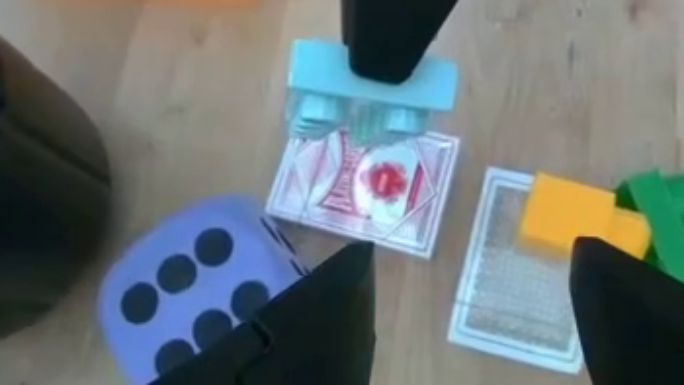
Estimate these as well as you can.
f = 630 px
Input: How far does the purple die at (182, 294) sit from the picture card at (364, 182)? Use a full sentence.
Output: As the crow flies, the picture card at (364, 182) to the purple die at (182, 294) is 0.108 meters.
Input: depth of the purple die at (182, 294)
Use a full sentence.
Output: The z-distance from the camera to the purple die at (182, 294) is 0.274 meters.
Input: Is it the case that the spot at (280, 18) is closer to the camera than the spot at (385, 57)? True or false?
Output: false
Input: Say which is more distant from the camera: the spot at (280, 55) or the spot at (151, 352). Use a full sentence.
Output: Ranking the spot at (280, 55) and the spot at (151, 352) by depth, the farther comes out as the spot at (280, 55).
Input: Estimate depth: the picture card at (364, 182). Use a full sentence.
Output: The picture card at (364, 182) is at a depth of 0.333 meters.
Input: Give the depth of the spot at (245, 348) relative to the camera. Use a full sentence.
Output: The camera sees the spot at (245, 348) at a depth of 0.071 meters.
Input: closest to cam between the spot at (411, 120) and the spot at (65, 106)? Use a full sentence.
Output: Measured from the camera, the closer of the spot at (411, 120) and the spot at (65, 106) is the spot at (411, 120).
